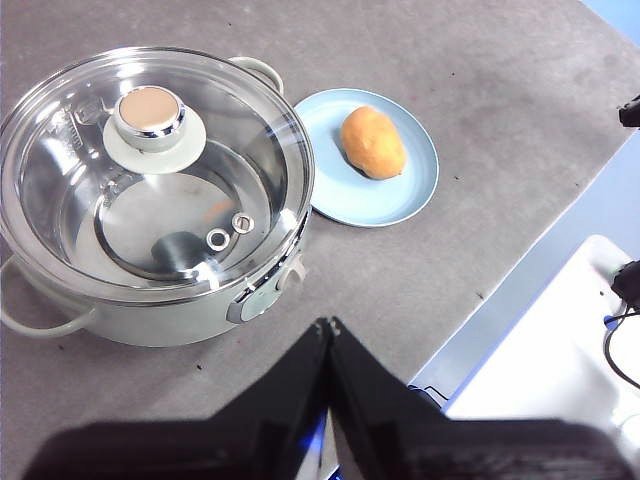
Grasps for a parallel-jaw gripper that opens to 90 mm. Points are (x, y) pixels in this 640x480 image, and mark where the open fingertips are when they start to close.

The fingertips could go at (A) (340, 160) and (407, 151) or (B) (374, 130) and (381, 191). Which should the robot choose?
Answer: A

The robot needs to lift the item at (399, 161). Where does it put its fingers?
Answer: [[336, 148], [408, 162]]

